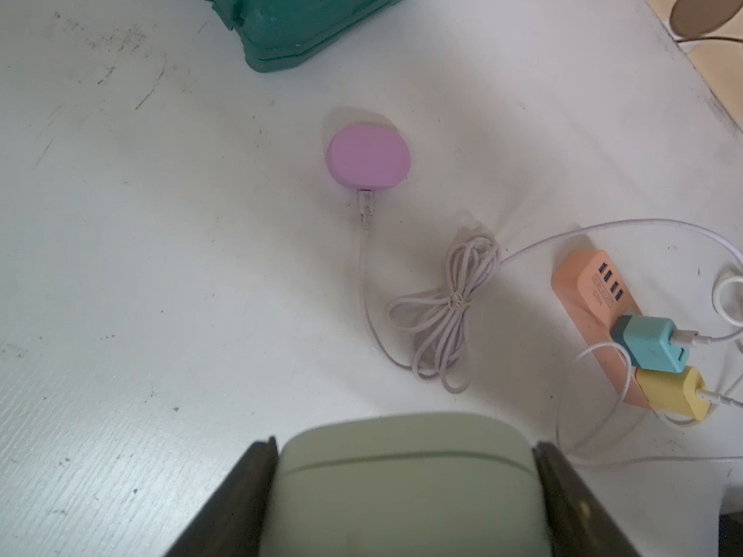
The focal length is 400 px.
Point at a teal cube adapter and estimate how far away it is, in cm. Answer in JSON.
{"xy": [650, 343], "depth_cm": 32.9}
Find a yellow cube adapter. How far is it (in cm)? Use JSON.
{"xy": [675, 393], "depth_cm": 34.0}
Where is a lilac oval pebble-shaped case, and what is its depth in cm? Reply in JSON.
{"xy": [369, 156], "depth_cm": 27.8}
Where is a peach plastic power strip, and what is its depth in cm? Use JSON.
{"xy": [598, 285], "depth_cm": 35.7}
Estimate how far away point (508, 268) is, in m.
0.355
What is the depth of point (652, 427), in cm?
42.1
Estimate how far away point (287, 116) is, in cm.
27.9
